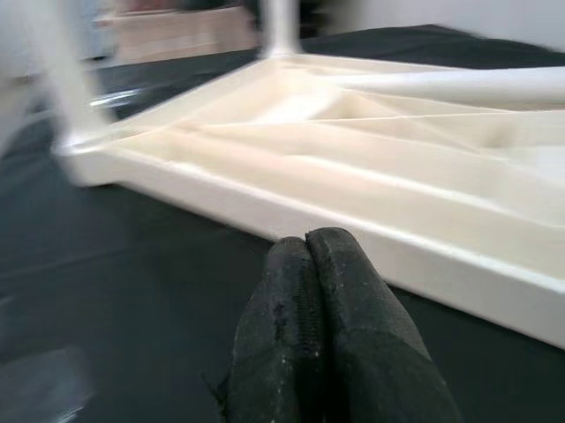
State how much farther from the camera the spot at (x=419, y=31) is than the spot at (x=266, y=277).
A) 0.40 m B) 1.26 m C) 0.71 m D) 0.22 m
C
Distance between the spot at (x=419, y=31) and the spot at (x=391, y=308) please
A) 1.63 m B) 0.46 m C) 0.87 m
C
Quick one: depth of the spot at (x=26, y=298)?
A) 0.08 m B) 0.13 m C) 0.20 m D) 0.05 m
C
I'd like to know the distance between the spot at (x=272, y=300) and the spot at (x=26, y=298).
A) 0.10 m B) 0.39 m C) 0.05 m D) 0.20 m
D
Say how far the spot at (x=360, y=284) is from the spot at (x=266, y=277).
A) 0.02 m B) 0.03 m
A
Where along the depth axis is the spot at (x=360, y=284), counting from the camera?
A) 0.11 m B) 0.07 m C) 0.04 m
B
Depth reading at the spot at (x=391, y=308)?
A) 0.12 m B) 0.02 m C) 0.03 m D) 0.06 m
D
